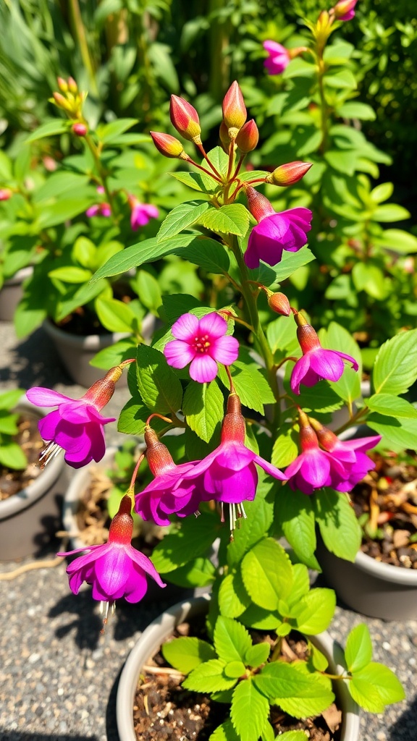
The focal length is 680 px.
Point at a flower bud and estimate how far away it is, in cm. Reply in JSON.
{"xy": [234, 110], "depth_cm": 38.7}
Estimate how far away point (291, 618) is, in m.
0.519
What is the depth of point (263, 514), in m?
0.504
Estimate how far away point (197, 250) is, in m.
0.446
